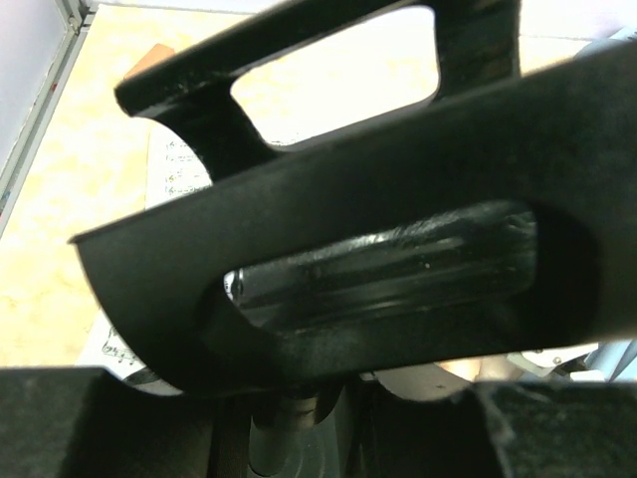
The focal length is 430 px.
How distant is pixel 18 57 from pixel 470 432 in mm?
646

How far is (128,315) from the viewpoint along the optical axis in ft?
0.177

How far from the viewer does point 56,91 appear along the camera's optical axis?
1.660ft

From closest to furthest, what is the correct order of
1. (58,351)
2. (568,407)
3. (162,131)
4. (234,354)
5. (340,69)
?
(568,407)
(234,354)
(58,351)
(162,131)
(340,69)

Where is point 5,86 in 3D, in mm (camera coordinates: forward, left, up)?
(481, 369, 180)

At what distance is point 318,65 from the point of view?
1.859ft

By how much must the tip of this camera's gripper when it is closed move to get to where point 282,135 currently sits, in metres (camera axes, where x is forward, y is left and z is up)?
(0.345, 0.034, 0.138)

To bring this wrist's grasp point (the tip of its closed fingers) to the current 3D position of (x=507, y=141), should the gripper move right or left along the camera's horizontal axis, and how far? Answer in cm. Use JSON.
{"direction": "right", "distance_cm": 2.6}

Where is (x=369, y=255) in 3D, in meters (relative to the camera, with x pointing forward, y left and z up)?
(0.062, -0.007, -0.002)

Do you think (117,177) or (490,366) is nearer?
(490,366)

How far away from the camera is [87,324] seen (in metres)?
0.362

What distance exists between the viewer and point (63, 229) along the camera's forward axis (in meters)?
0.405

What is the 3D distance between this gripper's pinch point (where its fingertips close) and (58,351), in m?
0.300

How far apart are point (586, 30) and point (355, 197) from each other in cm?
81.3

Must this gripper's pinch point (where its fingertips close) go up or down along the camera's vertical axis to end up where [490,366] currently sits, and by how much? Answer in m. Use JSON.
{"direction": "down", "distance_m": 0.091}

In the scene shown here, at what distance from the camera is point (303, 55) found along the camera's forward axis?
0.576m

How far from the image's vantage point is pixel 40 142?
0.460 m

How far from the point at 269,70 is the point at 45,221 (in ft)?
1.057

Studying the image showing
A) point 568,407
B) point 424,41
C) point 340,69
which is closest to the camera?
point 568,407

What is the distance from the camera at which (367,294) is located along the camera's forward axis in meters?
0.061

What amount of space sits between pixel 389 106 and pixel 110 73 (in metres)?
0.350

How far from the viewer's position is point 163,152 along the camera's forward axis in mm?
464

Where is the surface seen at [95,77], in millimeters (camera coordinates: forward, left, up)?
(514, 277, 200)

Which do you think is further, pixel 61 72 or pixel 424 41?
pixel 424 41

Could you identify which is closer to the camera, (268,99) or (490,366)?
(490,366)

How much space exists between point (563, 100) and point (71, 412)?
49mm

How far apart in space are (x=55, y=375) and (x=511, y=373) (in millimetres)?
388
